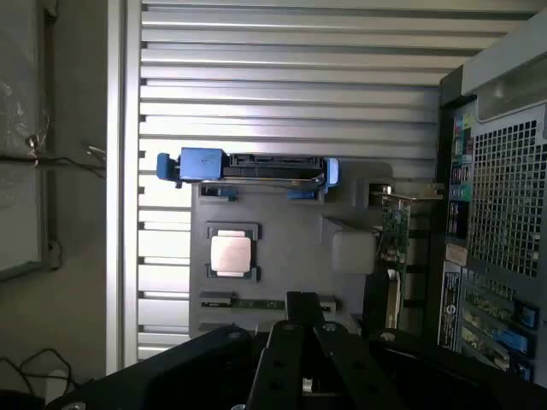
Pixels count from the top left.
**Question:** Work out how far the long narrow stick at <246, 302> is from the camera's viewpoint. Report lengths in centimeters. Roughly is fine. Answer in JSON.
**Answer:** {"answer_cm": 37}

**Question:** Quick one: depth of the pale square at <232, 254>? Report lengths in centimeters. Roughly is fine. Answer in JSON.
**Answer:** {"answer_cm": 36}

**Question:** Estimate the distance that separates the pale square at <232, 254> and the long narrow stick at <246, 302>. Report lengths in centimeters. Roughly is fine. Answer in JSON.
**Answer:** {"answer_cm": 6}

